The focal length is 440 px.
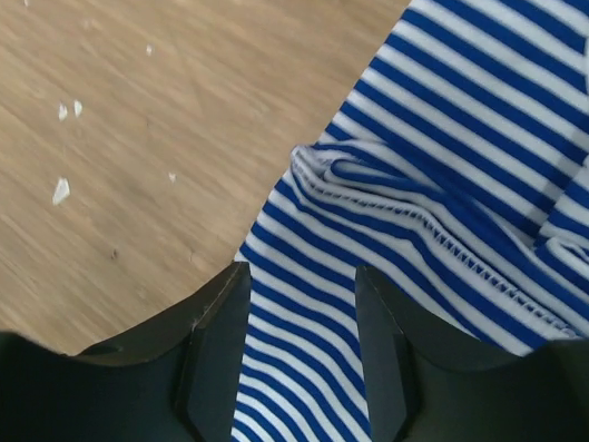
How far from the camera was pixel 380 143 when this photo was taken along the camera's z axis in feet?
0.532

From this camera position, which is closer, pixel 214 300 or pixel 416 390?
pixel 416 390

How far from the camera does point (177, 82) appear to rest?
0.201 metres

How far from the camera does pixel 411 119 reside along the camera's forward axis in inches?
6.22

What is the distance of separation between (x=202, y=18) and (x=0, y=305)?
0.671 ft

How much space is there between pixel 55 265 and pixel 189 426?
205 millimetres

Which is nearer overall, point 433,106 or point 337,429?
point 433,106

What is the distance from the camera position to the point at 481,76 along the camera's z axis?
0.485ft

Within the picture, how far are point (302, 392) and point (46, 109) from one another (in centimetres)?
19.3

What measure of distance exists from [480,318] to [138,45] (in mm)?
189

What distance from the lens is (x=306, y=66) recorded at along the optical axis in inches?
7.02

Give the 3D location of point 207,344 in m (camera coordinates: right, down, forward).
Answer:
(-0.017, 0.024, 0.084)

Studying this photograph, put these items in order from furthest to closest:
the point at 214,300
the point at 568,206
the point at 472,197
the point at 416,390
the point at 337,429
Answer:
the point at 337,429
the point at 472,197
the point at 568,206
the point at 214,300
the point at 416,390

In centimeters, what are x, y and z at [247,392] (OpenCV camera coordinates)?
(-2.1, 7.8, 19.8)

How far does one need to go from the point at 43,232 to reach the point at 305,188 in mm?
164

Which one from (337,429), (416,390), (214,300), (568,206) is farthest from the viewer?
(337,429)

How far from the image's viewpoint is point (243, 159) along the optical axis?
193 mm

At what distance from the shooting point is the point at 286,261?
18.0 centimetres

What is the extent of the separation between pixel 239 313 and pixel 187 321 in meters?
0.032

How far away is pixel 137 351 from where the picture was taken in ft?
0.236

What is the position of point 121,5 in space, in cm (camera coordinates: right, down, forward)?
(-8.1, -10.2, 20.7)

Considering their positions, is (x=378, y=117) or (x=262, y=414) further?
(x=262, y=414)

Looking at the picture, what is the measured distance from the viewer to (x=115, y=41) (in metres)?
0.210
